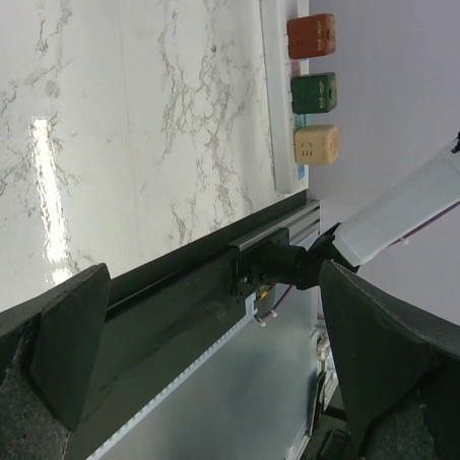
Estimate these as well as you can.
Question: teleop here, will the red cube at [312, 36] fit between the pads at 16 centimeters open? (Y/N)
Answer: Y

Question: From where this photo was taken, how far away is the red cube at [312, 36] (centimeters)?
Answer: 58.0 centimeters

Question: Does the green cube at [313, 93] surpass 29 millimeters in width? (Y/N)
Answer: Y

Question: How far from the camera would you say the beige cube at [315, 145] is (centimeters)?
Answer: 64.2 centimeters

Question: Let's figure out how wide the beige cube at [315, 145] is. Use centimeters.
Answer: 7.4 centimeters

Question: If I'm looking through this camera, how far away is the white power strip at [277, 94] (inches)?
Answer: 24.5 inches

